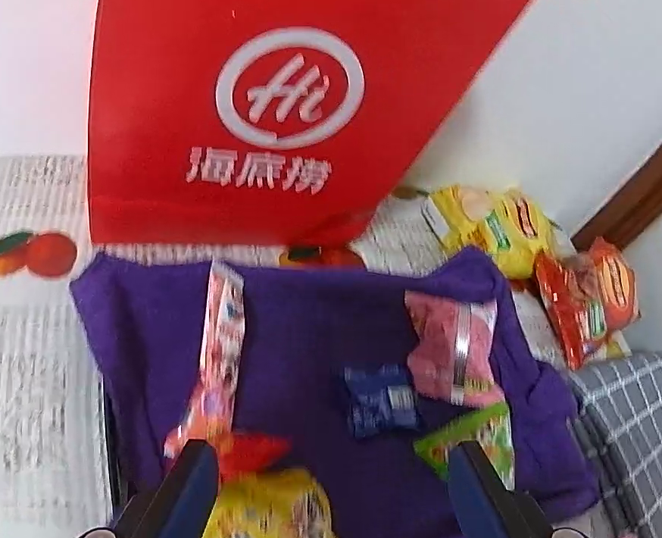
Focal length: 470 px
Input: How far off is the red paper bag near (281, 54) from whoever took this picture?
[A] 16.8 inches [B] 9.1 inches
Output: [B] 9.1 inches
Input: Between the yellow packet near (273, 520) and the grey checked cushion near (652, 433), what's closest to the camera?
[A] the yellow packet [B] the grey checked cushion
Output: [A] the yellow packet
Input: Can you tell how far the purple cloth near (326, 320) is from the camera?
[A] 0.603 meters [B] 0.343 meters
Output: [B] 0.343 meters
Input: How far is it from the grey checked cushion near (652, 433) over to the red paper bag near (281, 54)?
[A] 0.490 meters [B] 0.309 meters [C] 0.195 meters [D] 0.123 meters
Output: [A] 0.490 meters
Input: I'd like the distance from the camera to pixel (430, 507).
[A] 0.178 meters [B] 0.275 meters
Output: [B] 0.275 meters
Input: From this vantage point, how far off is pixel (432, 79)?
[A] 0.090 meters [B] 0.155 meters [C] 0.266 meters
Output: [C] 0.266 meters
